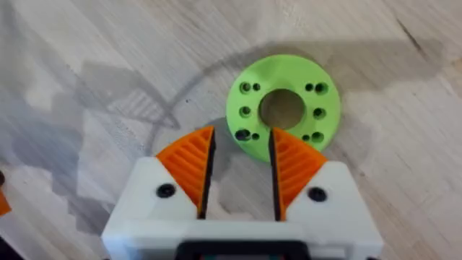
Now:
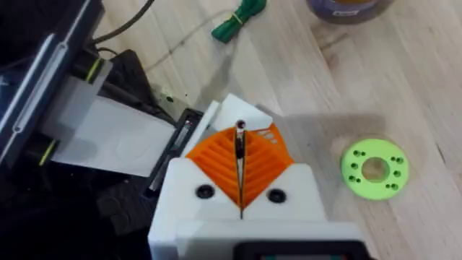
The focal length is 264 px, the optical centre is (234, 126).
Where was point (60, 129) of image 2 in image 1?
out of view
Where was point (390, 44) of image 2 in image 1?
out of view
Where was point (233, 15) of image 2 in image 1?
out of view
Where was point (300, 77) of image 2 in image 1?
out of view
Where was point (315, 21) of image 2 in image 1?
out of view
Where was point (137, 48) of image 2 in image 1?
out of view
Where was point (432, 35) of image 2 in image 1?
out of view
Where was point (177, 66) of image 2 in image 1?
out of view
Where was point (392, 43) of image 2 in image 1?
out of view
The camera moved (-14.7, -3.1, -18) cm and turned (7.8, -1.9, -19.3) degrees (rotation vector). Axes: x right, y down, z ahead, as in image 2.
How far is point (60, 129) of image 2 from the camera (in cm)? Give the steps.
Match in image 1: out of view, so can't triangulate
Depth by eye ≈ 18.8 cm
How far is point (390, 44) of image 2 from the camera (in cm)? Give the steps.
Match in image 1: out of view, so can't triangulate
Depth by eye ≈ 39.2 cm
